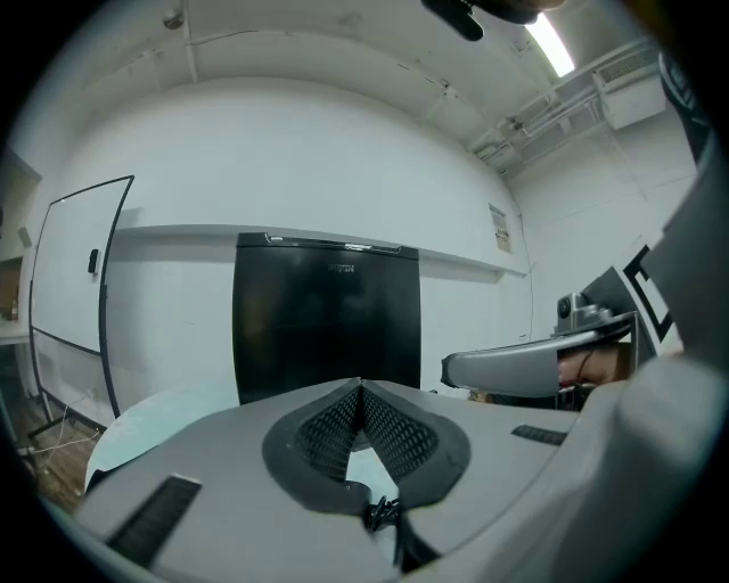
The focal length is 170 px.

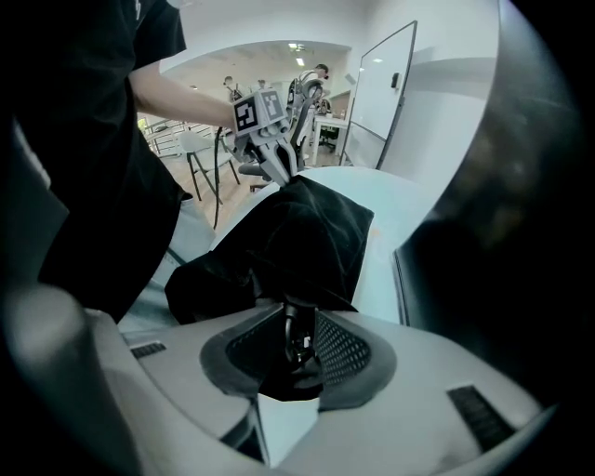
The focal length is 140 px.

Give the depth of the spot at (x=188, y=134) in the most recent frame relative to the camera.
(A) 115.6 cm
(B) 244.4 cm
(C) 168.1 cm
A
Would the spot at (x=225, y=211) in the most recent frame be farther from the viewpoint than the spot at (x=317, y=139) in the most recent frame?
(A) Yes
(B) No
B
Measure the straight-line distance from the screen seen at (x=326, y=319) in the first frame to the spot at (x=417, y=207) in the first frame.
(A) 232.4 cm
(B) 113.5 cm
B
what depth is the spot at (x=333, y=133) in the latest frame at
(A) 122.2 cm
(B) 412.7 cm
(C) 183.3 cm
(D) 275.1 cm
D
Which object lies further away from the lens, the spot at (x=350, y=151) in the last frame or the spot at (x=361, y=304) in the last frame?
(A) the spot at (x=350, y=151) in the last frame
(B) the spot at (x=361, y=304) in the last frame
A
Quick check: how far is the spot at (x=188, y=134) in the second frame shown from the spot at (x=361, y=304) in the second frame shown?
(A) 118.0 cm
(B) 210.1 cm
B
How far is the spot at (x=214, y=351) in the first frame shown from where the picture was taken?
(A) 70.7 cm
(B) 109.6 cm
A
